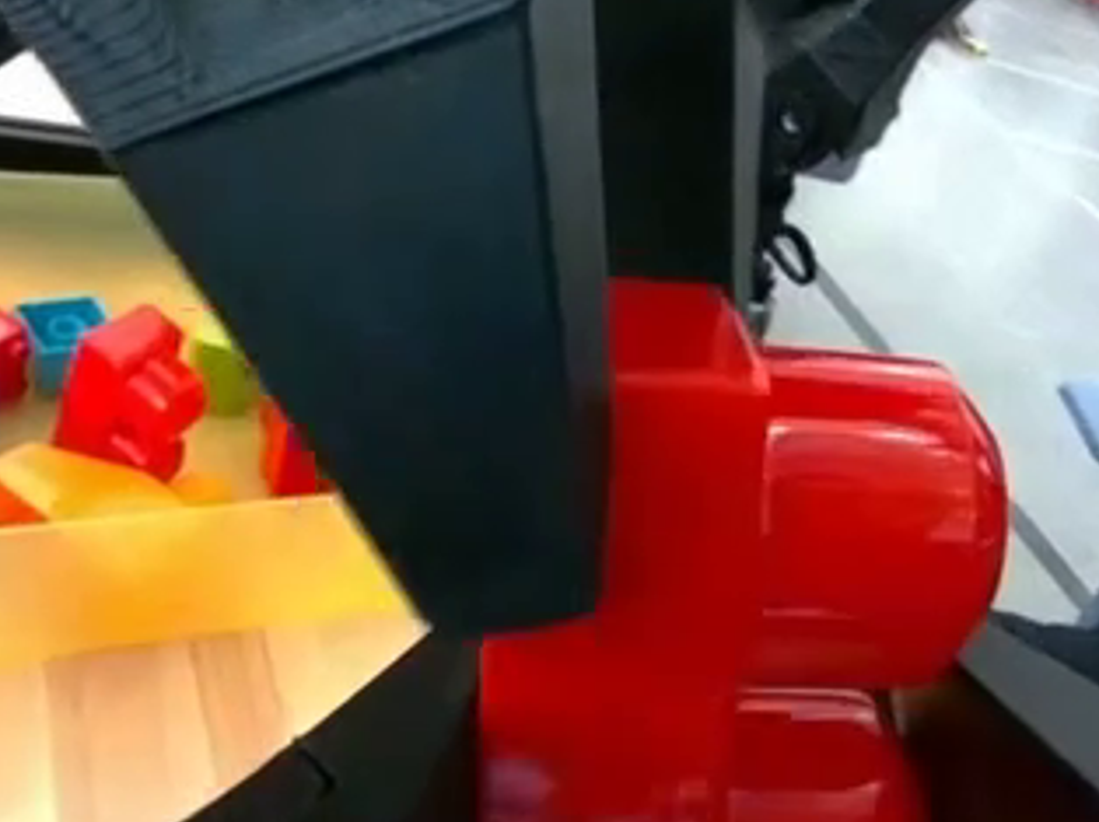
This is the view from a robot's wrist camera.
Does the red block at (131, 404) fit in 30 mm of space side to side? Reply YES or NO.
NO.

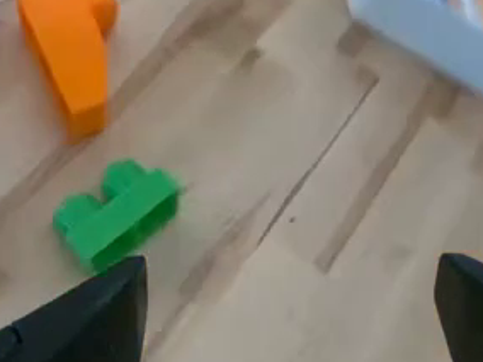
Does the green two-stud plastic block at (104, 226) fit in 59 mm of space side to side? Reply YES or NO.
YES.

